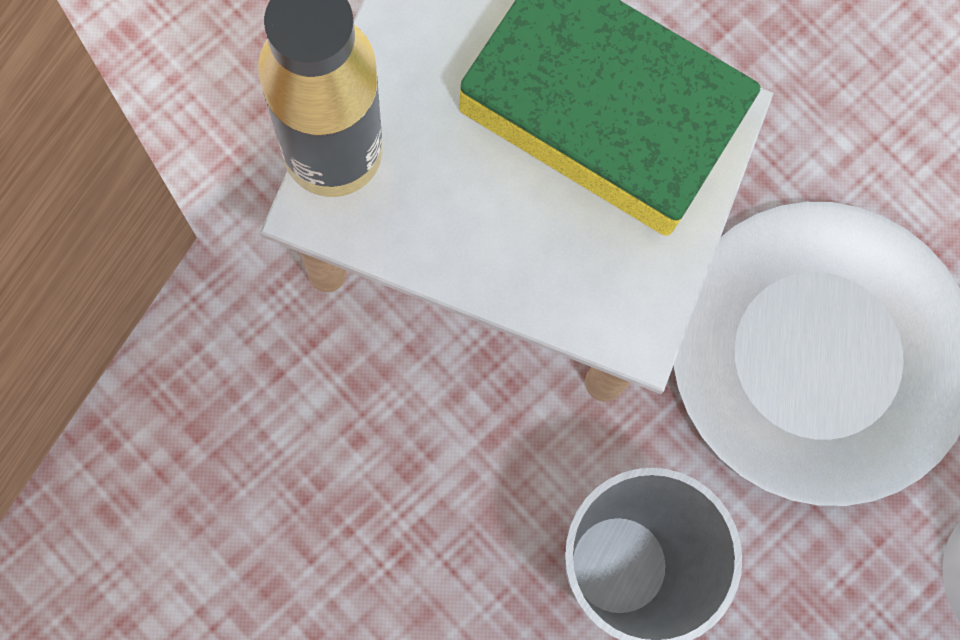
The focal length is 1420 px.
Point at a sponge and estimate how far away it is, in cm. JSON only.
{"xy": [609, 102], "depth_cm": 58.4}
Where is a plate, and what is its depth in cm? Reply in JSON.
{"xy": [824, 354], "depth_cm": 69.6}
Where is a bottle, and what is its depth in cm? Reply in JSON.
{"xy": [322, 94], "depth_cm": 49.8}
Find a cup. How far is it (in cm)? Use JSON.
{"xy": [653, 556], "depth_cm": 67.2}
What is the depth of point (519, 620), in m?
0.667
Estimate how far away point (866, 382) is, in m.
0.694
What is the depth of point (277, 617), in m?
0.663
